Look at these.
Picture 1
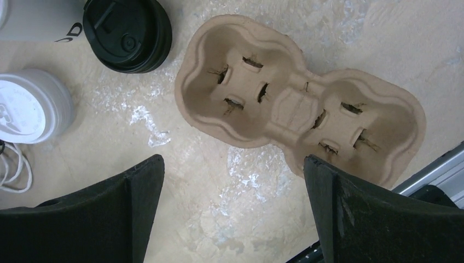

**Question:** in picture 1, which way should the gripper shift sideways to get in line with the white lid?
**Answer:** left

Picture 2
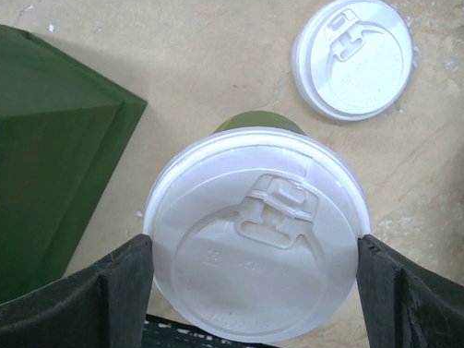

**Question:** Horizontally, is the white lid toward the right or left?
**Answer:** right

